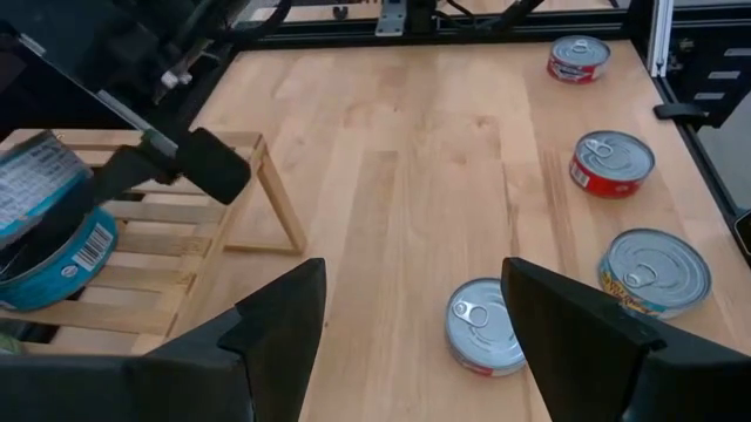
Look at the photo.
If I pad the canvas so the blue-labelled tin located at <51, 281> ends up centred, which side needs the extra padding, right or left? left
Which way should the camera turn, right or left, for the blue-labelled tin located at <51, 281> to still be visible after whatever is at the centre of the current view has left the frame? left
